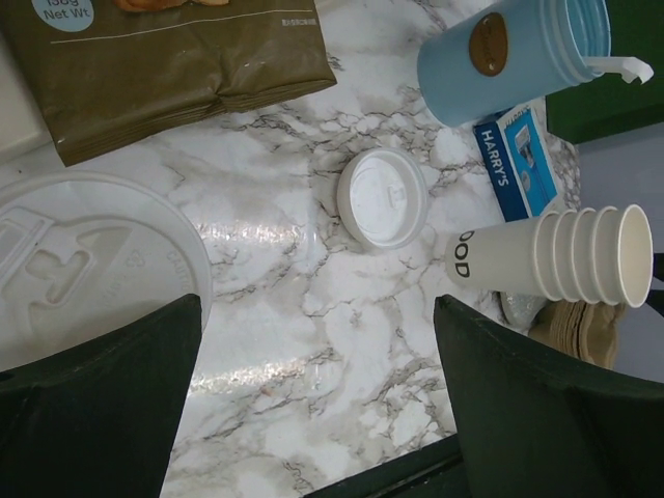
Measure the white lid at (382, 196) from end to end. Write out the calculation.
True size ~ 8.9 cm
Edges: (382, 148), (382, 248)
Size in the image = 248 - 148 = 100 px
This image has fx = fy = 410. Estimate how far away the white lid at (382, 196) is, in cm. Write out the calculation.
Depth = focal length * true size / size in the image = 410 * 8.9 / 100 = 36.5 cm
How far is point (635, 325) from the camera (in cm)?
69.4
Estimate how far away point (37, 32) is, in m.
0.203
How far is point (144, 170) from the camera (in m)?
0.268
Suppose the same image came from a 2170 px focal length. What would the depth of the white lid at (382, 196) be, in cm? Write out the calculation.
Depth = focal length * true size / size in the image = 2170 * 8.9 / 100 = 193.1 cm
